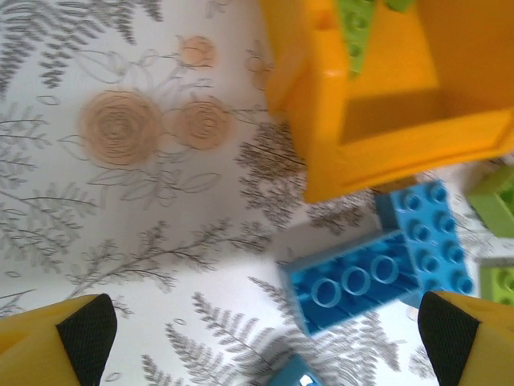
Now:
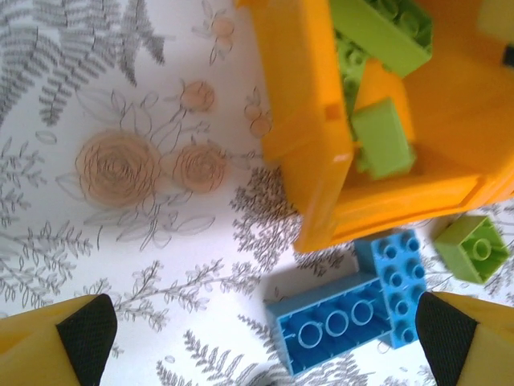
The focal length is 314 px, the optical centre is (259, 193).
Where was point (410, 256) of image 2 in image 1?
[438, 208]
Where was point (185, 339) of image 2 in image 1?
[195, 301]
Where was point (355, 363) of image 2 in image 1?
[382, 331]
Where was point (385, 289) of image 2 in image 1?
[409, 244]
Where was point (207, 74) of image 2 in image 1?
[206, 29]
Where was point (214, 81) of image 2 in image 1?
[213, 36]
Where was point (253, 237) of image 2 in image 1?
[261, 195]
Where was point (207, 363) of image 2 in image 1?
[219, 326]
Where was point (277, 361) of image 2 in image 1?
[295, 326]
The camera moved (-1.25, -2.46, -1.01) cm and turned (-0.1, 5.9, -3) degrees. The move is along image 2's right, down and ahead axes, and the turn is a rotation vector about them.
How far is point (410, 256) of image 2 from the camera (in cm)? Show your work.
Match in image 1: (438, 208)
Lens distortion: small
Corrected for the turn = (438, 208) rotated by (0.1, -5.9, 3) degrees = (396, 215)
Parallax in y = 215 - 256 = -41 px
Pixels from centre = 215 - 193 = 22 px
Depth = (focal length * move down - pixels from centre * move ahead) / parallax = (314 * (-2.46) - 22 * (-1.01)) / (-41) = (-772.44 - (-22.22)) / (-41) = -750.22 / (-41) = 18.3 cm
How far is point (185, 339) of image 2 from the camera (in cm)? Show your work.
Match in image 1: (195, 301)
Lens distortion: small
Corrected for the turn = (195, 301) rotated by (0.1, -5.9, 3) degrees = (155, 299)
Parallax in y = 299 - 339 = -40 px
Pixels from centre = 299 - 193 = 106 px
Depth = (focal length * move down - pixels from centre * move ahead) / parallax = (314 * (-2.46) - 106 * (-1.01)) / (-40) = (-772.44 - (-107.06)) / (-40) = -665.38 / (-40) = 16.6 cm
